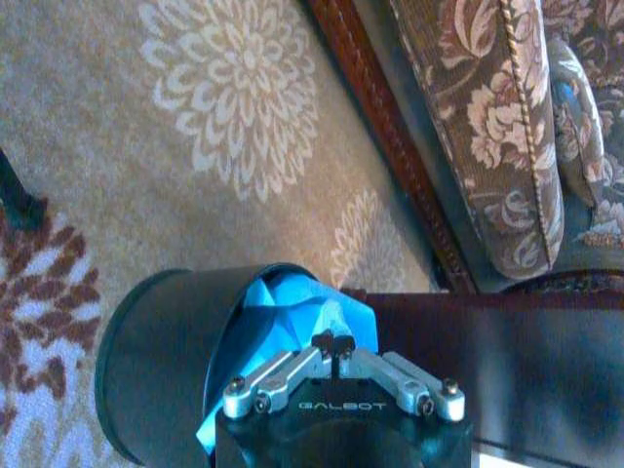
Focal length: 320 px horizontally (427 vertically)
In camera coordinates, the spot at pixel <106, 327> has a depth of 43.9cm.
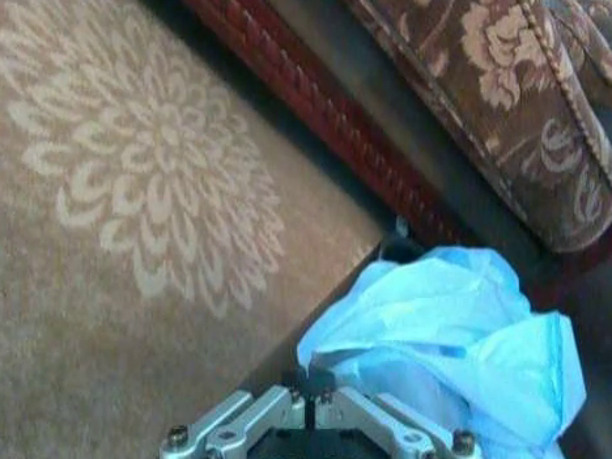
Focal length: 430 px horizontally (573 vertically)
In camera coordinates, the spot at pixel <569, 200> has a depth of 92.5cm.
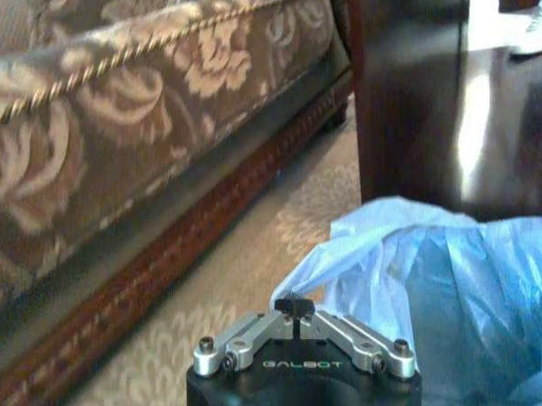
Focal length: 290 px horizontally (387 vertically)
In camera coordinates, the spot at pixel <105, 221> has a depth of 47.6cm.
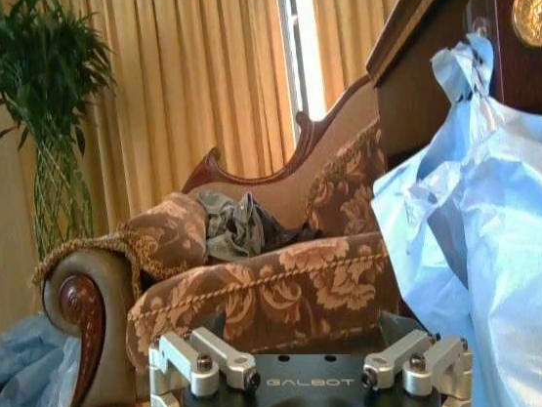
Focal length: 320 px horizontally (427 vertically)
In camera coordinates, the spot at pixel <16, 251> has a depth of 261.8cm.
